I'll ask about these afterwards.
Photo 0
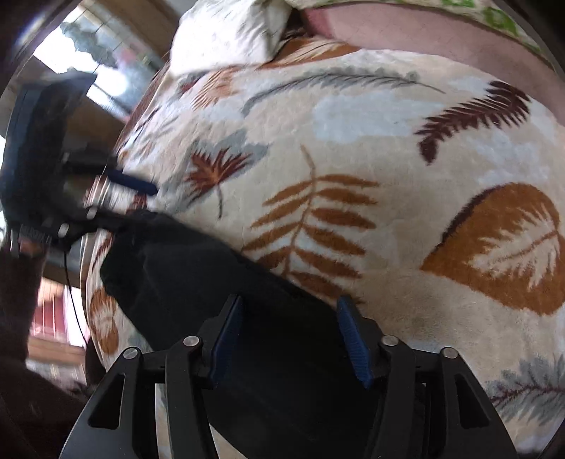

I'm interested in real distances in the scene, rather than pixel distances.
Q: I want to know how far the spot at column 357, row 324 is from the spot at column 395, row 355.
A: 2.6 centimetres.
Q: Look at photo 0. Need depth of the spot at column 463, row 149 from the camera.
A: 12.8 centimetres.
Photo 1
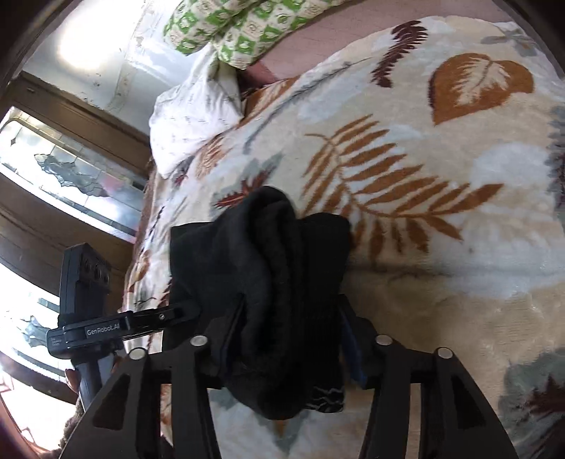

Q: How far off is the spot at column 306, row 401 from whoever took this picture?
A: 8.9 centimetres.
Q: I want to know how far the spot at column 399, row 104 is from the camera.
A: 15.3 centimetres.
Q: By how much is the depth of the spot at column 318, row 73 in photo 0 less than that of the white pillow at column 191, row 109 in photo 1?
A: 16.6 centimetres.
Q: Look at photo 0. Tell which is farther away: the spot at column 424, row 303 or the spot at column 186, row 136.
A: The spot at column 186, row 136.
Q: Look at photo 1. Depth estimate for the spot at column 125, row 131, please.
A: 83.7 centimetres.
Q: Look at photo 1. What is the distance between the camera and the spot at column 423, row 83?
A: 13.9 centimetres.
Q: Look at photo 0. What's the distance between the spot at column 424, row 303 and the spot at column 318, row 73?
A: 29.7 centimetres.
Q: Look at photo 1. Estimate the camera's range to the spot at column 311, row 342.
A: 9.9 centimetres.
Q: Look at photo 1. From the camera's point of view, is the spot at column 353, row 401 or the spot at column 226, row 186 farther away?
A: The spot at column 226, row 186.
